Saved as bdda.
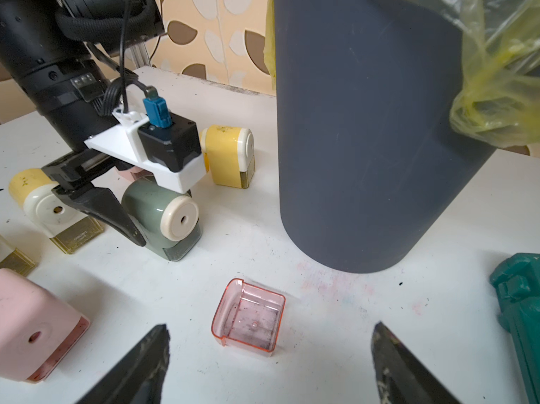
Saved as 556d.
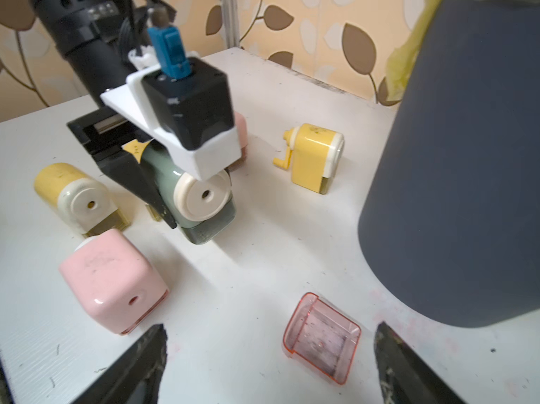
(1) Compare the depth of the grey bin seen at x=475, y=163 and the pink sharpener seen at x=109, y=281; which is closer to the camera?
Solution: the grey bin
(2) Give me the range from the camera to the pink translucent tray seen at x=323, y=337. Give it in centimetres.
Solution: 24.5 centimeters
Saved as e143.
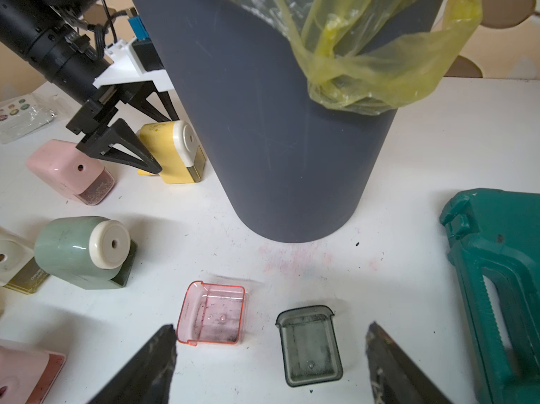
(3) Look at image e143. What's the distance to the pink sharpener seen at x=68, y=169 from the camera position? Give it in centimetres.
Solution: 31.9 centimeters
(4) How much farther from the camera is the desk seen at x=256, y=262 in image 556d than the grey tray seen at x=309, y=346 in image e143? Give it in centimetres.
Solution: 5.8 centimeters
